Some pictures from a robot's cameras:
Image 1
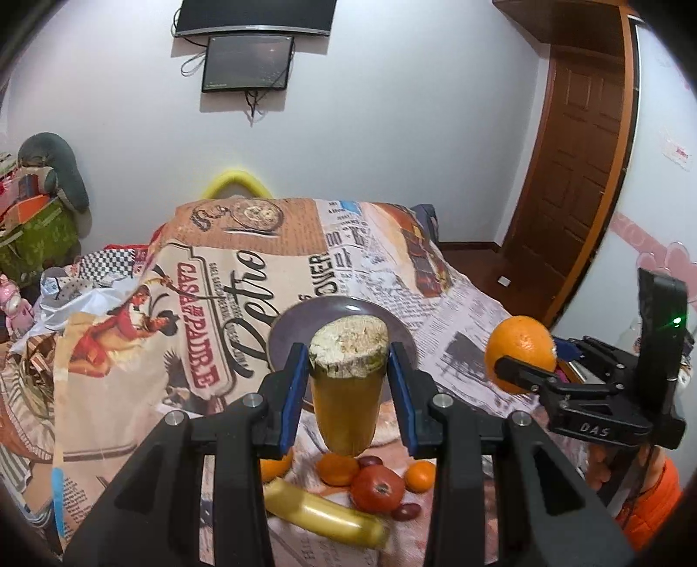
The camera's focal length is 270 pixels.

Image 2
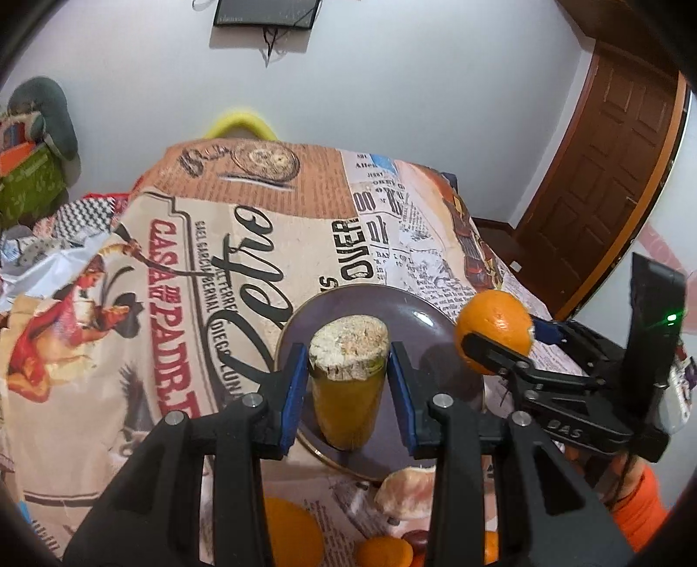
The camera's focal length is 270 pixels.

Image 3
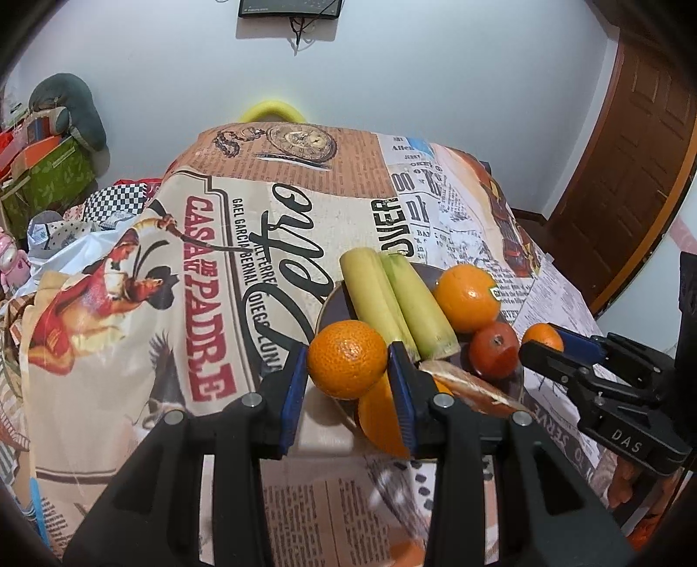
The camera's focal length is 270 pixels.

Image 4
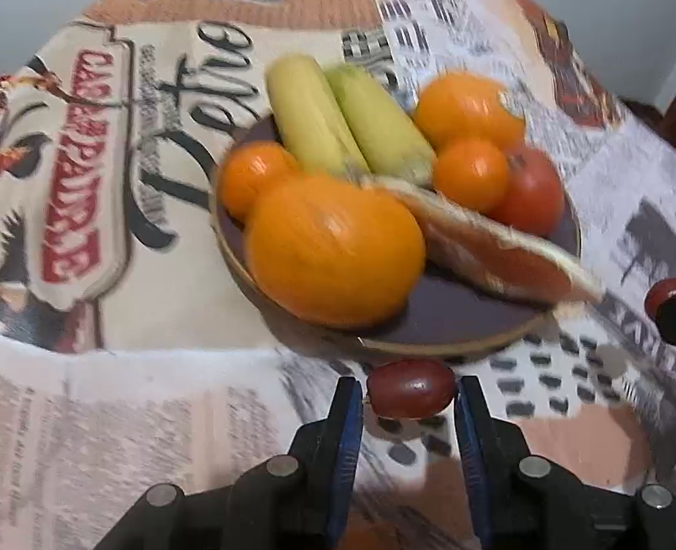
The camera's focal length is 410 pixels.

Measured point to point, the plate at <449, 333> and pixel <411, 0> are 40.0 cm apart.
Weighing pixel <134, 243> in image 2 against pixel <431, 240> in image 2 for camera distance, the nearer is pixel <134, 243> in image 2.
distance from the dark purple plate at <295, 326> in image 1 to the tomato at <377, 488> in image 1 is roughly 23.7 cm
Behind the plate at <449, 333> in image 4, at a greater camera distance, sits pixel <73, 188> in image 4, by 4.9 cm.
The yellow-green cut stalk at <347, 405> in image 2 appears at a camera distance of 11.1 cm.
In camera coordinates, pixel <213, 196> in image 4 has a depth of 18.5 cm.
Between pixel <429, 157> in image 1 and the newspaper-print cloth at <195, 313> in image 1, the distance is 156.8 cm.
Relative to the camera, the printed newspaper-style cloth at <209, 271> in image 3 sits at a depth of 24.8 cm.
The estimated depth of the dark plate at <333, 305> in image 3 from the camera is 22.6 cm.
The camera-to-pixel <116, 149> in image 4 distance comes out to 23.4 cm.
